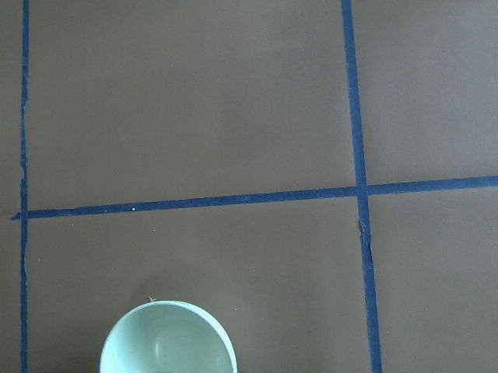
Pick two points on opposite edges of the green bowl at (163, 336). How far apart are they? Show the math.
True span ≈ 11.7 cm
Edges: (107, 336), (227, 336)
Apparent span = 227 − 107 = 120 px
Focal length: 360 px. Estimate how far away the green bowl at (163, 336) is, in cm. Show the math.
Depth = focal length × true span / apparent span = 360 × 11.7 / 120 = 35.1 cm
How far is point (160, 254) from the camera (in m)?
0.40
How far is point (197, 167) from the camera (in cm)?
40.2
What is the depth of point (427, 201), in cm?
35.1
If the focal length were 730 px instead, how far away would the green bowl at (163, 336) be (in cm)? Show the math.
Depth = focal length × true span / apparent span = 730 × 11.7 / 120 = 71.2 cm
